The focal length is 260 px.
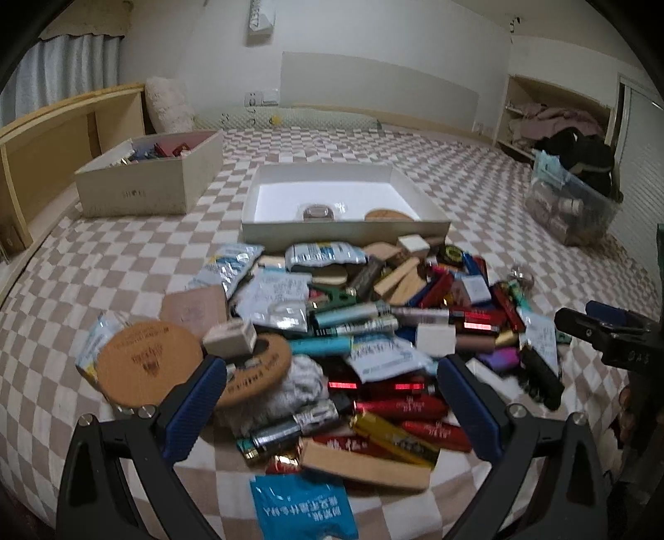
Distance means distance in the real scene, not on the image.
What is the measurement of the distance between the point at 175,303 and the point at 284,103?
1.206m

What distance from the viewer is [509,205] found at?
1.948ft

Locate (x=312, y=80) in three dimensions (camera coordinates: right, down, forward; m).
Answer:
(-0.084, -0.994, 0.949)

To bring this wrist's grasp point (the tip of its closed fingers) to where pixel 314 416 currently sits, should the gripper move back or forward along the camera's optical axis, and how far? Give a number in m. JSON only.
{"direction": "forward", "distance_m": 0.036}

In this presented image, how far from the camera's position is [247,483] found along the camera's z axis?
0.438ft

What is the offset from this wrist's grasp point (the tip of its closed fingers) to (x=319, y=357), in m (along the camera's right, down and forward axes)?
(-0.008, 0.028, 0.084)

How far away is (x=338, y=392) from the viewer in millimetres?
191

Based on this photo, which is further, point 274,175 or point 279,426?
point 274,175

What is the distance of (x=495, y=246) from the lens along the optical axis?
408 millimetres

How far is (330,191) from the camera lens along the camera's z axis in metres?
0.510

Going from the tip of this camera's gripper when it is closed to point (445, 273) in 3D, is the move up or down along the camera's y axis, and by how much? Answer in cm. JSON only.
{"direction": "up", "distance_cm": 4.9}

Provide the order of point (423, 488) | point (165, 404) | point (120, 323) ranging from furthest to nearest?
point (120, 323) > point (423, 488) > point (165, 404)

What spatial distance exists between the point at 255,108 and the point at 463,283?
1159 mm

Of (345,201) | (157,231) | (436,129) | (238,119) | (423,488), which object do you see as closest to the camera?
(423,488)

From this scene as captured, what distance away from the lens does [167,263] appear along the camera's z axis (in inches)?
11.91

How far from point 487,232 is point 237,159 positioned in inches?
26.17

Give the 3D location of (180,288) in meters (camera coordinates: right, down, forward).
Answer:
(-0.182, 0.004, 0.273)

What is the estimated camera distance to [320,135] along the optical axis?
90.6 centimetres

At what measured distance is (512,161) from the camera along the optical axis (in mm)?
1059

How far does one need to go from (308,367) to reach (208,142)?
0.511 m

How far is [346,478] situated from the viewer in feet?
0.428

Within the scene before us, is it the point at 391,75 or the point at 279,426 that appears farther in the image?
the point at 391,75

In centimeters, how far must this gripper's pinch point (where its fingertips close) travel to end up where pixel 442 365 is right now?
5.8

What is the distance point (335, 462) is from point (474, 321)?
0.642ft

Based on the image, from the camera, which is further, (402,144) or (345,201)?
(402,144)

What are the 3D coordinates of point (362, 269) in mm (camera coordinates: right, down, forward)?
(38, -17, 296)

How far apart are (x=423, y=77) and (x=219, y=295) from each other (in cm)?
148.8
